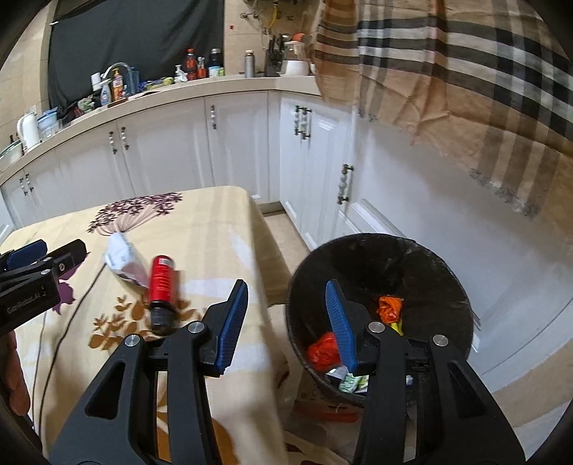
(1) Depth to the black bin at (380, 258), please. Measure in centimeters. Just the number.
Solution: 36.2
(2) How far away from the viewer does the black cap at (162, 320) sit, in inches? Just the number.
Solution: 5.2
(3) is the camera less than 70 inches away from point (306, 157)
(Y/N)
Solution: Y
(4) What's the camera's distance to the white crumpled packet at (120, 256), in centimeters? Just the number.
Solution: 16.3
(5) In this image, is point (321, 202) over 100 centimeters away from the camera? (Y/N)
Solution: N
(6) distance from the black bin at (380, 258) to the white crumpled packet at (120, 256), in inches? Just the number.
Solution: 14.8
